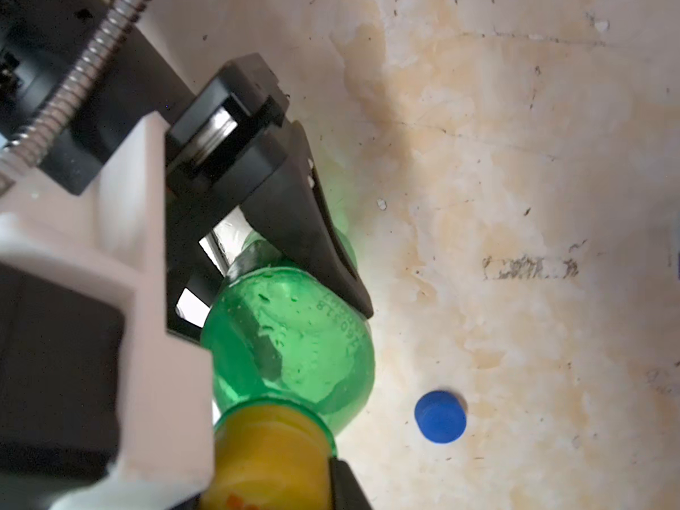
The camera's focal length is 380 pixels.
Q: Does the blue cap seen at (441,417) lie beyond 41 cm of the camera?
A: Nope
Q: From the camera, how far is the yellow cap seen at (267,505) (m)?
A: 0.076
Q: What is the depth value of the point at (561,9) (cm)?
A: 24.0
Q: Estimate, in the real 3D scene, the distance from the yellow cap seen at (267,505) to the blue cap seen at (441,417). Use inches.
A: 8.9
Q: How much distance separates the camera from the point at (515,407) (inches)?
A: 11.6
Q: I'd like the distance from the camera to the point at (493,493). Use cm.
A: 30.9
